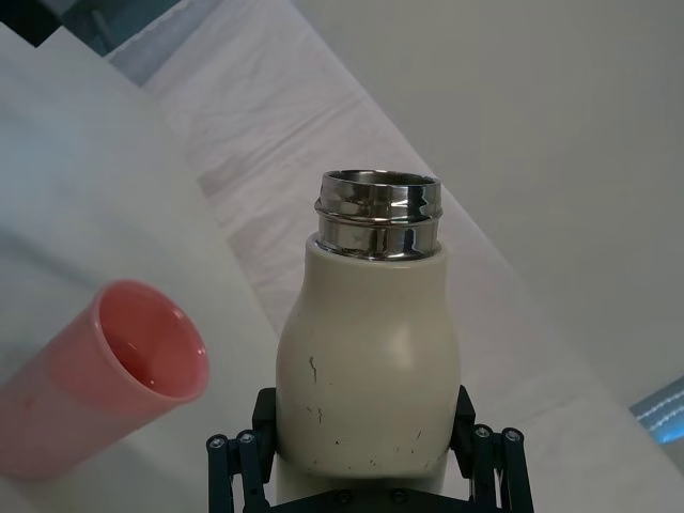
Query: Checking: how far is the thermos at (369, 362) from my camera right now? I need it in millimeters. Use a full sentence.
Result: Measured from the camera, the thermos at (369, 362) is 133 mm away.
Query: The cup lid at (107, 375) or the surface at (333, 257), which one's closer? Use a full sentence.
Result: Between the surface at (333, 257) and the cup lid at (107, 375), the lens is nearest to the surface at (333, 257).
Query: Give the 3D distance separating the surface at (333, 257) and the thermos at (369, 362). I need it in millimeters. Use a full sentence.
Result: distance from the surface at (333, 257) to the thermos at (369, 362) is roughly 35 mm
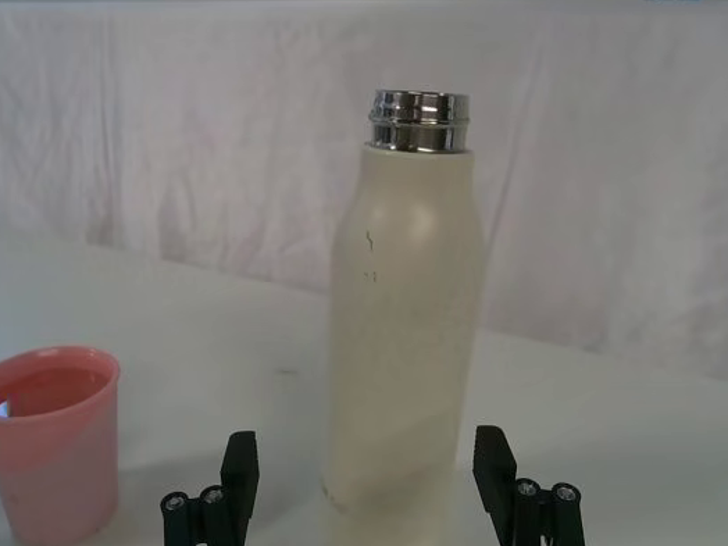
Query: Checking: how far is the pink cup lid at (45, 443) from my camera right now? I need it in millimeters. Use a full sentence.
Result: Measured from the camera, the pink cup lid at (45, 443) is 240 mm away.
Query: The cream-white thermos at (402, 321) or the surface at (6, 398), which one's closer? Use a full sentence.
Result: Between the surface at (6, 398) and the cream-white thermos at (402, 321), the lens is nearest to the cream-white thermos at (402, 321).
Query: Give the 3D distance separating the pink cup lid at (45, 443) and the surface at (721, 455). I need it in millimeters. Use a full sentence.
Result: distance from the pink cup lid at (45, 443) to the surface at (721, 455) is roughly 406 mm
